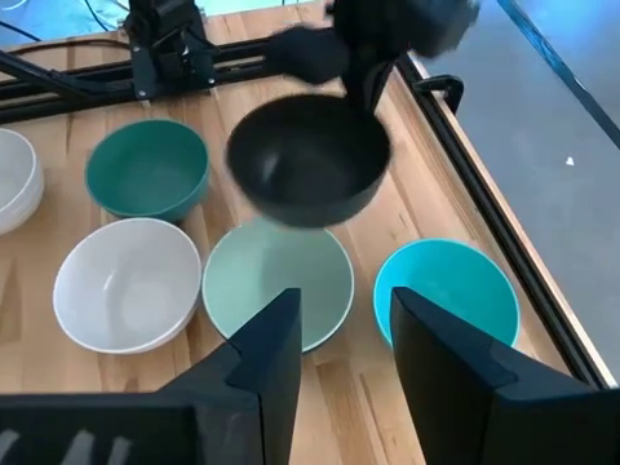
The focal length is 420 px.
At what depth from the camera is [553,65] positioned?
2.094 metres

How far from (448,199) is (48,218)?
54.6 cm

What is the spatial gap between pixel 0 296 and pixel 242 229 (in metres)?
0.312

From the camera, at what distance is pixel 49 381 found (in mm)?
458

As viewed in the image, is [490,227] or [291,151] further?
[490,227]

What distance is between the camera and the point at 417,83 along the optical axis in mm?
676

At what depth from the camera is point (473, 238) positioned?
1.840ft

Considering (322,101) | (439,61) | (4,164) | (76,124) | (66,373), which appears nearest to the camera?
(322,101)

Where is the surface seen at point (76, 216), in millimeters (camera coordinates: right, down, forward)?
(-313, -22, 563)

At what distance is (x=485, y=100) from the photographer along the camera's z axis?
195.3cm

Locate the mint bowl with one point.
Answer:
[277, 279]

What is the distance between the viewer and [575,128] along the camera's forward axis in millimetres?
1875

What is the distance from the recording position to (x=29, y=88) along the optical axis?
65.7cm

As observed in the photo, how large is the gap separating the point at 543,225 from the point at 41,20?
8.007ft

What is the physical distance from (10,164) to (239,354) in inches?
24.65

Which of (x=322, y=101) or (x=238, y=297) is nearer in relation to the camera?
(x=322, y=101)

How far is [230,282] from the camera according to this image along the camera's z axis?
46.3cm

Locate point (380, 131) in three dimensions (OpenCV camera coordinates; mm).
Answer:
(66, -95, 396)
